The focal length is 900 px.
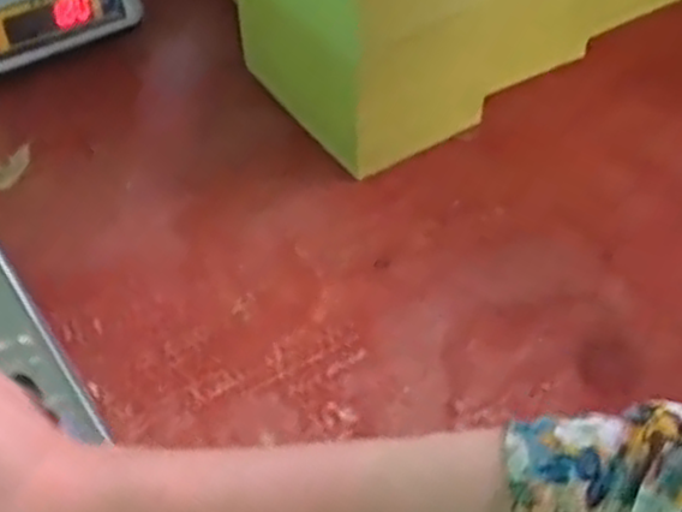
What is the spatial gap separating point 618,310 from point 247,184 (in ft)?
0.901

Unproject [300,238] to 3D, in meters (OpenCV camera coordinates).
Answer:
(-0.029, -0.012, 0.631)

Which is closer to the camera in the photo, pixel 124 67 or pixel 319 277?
pixel 319 277

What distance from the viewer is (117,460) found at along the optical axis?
0.361 meters

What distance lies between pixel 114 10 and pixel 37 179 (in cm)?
16.9

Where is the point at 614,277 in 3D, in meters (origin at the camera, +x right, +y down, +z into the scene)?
(0.183, 0.013, 0.630)

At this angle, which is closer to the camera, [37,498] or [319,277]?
[37,498]

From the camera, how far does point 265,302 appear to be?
0.607 meters

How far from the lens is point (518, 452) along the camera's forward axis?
0.358 meters

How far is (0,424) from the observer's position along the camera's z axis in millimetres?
349

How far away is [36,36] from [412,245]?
356 mm

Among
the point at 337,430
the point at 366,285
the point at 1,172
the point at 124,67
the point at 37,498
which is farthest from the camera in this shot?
the point at 124,67

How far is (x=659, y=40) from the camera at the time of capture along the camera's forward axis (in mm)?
754

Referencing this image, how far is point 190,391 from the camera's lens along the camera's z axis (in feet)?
1.861

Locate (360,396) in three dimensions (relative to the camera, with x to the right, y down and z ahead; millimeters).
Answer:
(11, 86, 567)

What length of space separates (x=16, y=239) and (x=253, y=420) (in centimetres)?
23.3

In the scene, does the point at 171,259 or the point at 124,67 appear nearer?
the point at 171,259

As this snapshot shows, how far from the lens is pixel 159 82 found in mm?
744

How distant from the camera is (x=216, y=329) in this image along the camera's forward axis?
0.596 m

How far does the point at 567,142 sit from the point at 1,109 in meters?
0.455

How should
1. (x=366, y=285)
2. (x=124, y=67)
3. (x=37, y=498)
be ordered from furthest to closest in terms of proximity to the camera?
(x=124, y=67) > (x=366, y=285) > (x=37, y=498)

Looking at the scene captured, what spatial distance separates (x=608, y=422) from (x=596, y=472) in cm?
2.2

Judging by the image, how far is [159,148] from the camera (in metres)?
0.698
